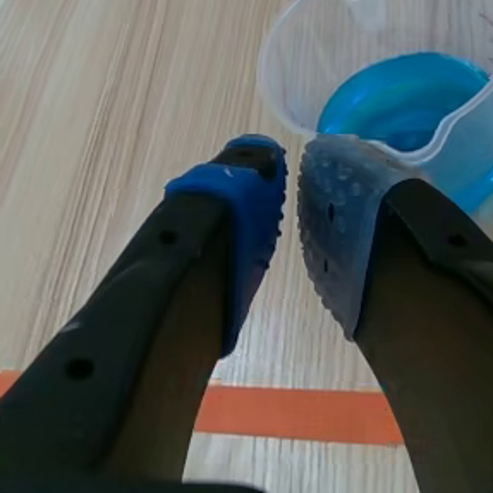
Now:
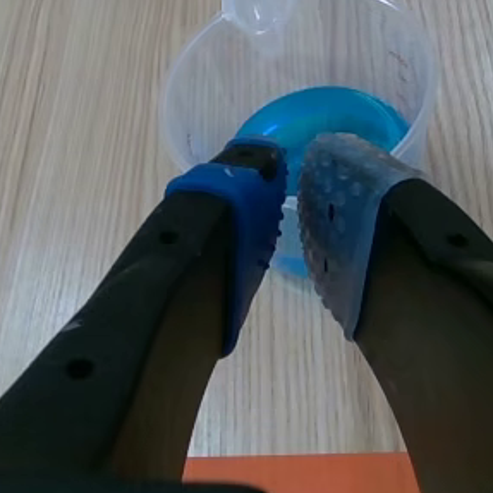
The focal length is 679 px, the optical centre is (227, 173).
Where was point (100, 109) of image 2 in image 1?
[211, 77]
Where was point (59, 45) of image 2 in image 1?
[176, 20]
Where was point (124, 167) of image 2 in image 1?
[230, 129]
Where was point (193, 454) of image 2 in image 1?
[279, 385]
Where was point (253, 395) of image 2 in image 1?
[337, 336]
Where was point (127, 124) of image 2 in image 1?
[235, 91]
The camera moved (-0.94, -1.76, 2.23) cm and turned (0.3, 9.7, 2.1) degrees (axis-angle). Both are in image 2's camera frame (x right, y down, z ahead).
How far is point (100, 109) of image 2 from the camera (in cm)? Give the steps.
Match in image 1: (211, 77)
Lens distortion: small
With the camera's turn undone = (211, 77) rotated by (-0.3, -9.7, -2.1) degrees = (91, 82)
Shift in y = 82 − 109 = -27 px
Pixels from centre = 82 − 173 = -91 px
Depth = (focal length × move down − pixels from centre × move ahead) ÷ shift = (679 × (-1.76) − (-91) × 2.23) ÷ (-27) = (-1195.04 − (-202.93)) ÷ (-27) = -992.11 ÷ (-27) = 36.7 cm
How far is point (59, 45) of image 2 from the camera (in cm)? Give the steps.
Match in image 1: (176, 20)
Lens distortion: small
With the camera's turn undone = (176, 20) rotated by (-0.3, -9.7, -2.1) degrees = (52, 24)
Shift in y = 24 − 45 = -21 px
Pixels from centre = 24 − 173 = -149 px
Depth = (focal length × move down − pixels from centre × move ahead) ÷ shift = (679 × (-1.76) − (-149) × 2.23) ÷ (-21) = (-1195.04 − (-332.27)) ÷ (-21) = -862.77 ÷ (-21) = 41.1 cm
